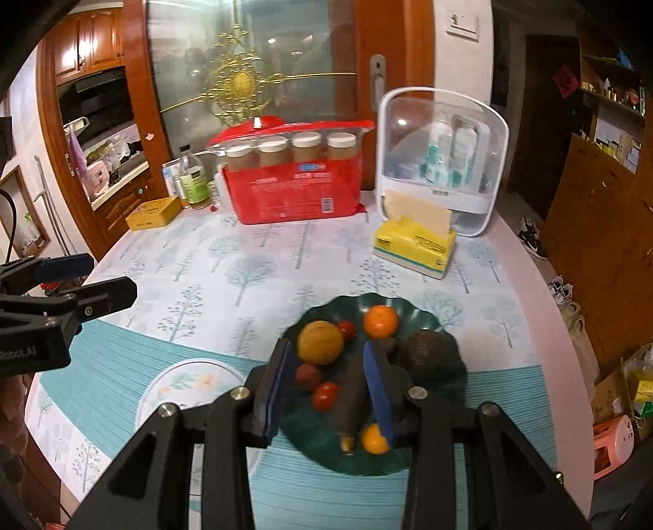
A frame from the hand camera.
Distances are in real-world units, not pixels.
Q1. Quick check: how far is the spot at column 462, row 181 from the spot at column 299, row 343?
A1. 416 millimeters

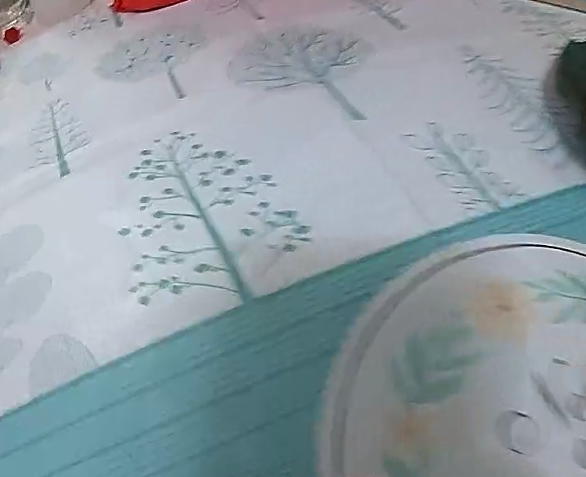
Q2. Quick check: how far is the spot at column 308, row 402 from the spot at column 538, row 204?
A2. 152 millimeters

